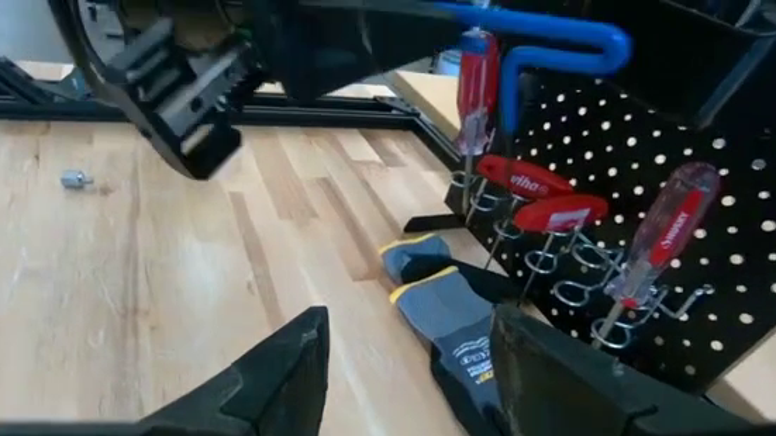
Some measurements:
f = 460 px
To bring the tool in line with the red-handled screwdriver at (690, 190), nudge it right.
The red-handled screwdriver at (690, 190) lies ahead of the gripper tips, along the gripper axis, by 13.5 cm.
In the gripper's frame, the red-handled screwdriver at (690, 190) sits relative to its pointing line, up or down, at 0.2 cm up.
